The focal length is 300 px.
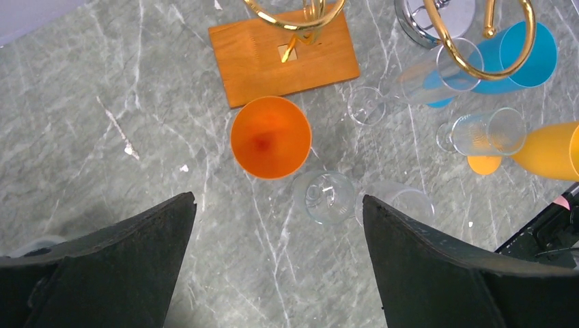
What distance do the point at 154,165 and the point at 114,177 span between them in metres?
0.058

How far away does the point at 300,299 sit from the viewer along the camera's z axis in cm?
47.2

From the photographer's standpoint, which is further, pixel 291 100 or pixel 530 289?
pixel 291 100

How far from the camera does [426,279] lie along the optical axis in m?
0.081

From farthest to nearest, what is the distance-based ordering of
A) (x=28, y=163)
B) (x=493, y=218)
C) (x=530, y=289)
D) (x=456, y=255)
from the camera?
(x=493, y=218) → (x=28, y=163) → (x=456, y=255) → (x=530, y=289)

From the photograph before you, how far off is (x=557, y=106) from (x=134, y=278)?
2.479ft

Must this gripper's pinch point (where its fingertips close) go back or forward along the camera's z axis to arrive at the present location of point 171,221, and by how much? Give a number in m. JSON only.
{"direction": "back", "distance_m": 0.027}

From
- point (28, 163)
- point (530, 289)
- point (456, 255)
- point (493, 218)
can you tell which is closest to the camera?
point (530, 289)

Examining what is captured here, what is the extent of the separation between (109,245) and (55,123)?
43.3cm

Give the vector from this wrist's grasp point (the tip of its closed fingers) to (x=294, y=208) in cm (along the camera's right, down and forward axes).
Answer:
(1.5, 5.1, 32.1)

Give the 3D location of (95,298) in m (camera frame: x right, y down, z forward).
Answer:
(-0.050, 0.034, 0.075)

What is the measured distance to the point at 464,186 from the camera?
0.528 meters

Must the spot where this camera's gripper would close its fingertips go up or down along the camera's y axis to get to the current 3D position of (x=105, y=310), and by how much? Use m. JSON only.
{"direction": "down", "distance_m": 0.022}

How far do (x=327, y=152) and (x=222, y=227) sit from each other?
20.2 centimetres

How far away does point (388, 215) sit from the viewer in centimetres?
11.3

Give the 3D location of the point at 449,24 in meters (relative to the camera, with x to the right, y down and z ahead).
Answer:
(0.277, -0.243, 0.501)

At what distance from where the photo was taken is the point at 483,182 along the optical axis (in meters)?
0.535

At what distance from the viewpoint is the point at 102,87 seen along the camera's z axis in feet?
1.369

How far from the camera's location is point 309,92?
47.4cm

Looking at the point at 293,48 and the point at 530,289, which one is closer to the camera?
the point at 530,289

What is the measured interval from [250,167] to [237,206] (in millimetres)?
165

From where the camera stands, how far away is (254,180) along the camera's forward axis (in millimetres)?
458

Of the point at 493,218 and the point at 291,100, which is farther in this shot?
the point at 493,218

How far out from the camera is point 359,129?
490 millimetres

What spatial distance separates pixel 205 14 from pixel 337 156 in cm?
30.1

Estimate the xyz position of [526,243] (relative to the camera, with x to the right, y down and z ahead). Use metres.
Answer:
(0.449, 0.147, 0.551)

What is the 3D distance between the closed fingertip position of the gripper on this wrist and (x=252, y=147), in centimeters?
20.5
